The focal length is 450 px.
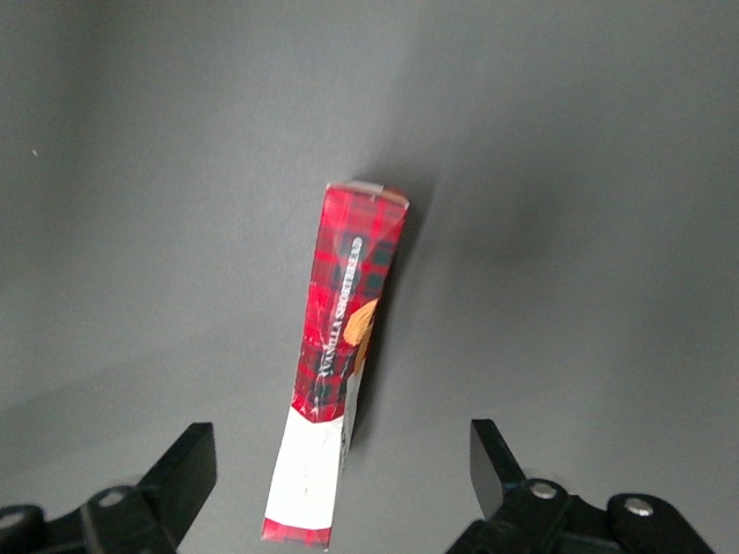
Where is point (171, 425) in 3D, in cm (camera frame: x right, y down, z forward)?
(-16.4, 11.6, 36.3)

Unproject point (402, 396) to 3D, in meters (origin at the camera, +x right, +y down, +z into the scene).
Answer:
(0.023, 0.089, 0.350)

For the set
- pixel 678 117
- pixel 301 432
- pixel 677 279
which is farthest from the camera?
pixel 677 279

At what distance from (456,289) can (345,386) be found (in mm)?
118

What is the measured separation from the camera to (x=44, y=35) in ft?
0.963

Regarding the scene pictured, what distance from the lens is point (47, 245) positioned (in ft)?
1.075

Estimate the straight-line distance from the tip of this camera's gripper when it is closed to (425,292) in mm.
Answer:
179

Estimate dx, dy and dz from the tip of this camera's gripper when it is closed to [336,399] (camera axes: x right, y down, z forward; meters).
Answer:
(-0.008, 0.014, 0.092)

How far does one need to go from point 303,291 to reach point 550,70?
0.737ft

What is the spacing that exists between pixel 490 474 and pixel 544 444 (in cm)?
27.0

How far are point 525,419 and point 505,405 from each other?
0.021m

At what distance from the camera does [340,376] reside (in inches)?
9.89

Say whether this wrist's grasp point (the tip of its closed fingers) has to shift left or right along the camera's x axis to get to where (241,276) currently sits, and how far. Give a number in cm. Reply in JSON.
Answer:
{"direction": "left", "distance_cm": 8.4}

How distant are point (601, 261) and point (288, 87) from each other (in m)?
0.249

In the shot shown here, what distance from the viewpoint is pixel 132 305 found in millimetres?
338

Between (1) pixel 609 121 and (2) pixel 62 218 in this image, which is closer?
(1) pixel 609 121

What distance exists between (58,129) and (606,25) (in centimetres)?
37.1

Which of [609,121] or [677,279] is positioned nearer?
[609,121]

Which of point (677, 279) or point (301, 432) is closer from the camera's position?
point (301, 432)

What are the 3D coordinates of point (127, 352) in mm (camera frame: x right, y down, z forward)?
(-191, 54, 348)

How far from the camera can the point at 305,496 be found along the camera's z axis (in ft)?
0.882

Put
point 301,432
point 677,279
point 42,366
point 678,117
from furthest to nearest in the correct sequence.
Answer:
1. point 42,366
2. point 677,279
3. point 678,117
4. point 301,432

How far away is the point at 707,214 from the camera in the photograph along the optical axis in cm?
30.9

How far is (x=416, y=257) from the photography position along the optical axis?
0.323 metres

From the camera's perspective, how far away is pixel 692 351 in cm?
33.4

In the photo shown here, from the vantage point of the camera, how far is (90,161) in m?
0.312

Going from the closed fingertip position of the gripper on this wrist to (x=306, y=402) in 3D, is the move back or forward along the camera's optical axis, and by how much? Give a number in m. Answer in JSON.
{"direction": "forward", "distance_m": 0.092}
